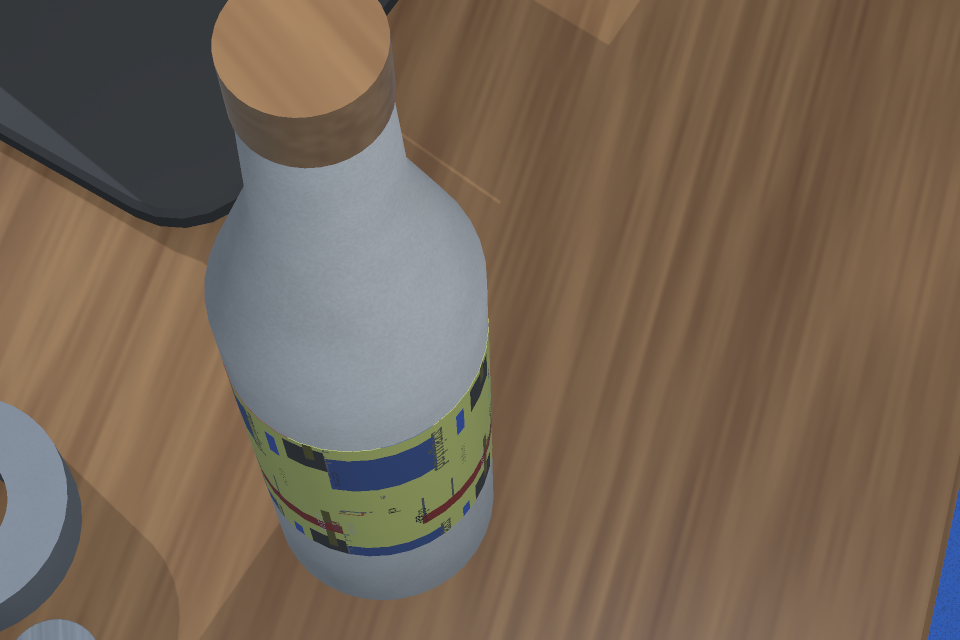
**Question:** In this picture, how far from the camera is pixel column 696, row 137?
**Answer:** around 57.4 cm

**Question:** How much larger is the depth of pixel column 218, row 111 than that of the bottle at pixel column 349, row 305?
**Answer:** around 20.1 cm

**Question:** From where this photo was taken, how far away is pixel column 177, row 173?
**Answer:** around 56.1 cm

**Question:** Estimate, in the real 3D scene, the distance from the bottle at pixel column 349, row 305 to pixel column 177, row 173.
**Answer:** around 20.6 cm

